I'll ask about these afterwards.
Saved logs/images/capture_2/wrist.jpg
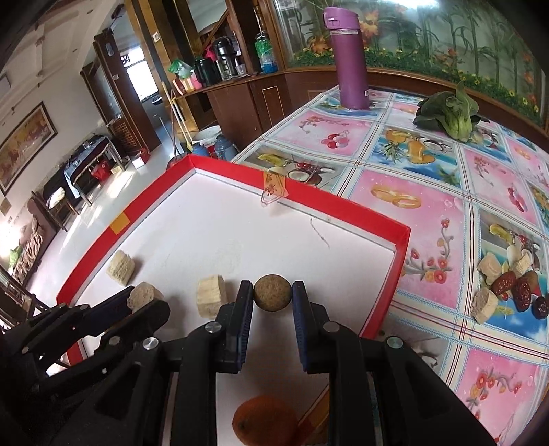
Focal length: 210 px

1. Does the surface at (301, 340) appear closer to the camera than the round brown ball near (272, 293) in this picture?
Yes.
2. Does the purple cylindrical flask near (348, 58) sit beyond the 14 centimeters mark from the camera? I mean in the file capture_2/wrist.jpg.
Yes.
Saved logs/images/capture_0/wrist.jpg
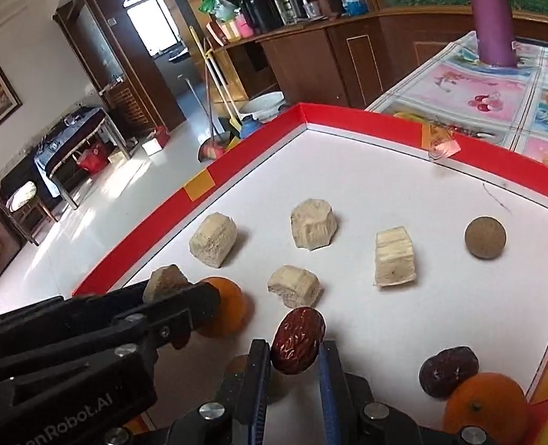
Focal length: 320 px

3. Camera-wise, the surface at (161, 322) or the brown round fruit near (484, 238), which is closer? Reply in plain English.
The surface at (161, 322) sits closer.
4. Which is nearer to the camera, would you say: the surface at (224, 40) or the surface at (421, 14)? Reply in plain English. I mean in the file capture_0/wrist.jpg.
The closer one is the surface at (421, 14).
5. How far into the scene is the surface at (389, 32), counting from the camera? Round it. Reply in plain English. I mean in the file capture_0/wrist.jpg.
That's 115 centimeters.
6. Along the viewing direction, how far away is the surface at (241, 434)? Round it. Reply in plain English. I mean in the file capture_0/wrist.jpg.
The surface at (241, 434) sits about 7 centimeters away.
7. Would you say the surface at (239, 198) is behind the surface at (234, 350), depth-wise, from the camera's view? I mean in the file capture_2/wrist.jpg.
Yes.
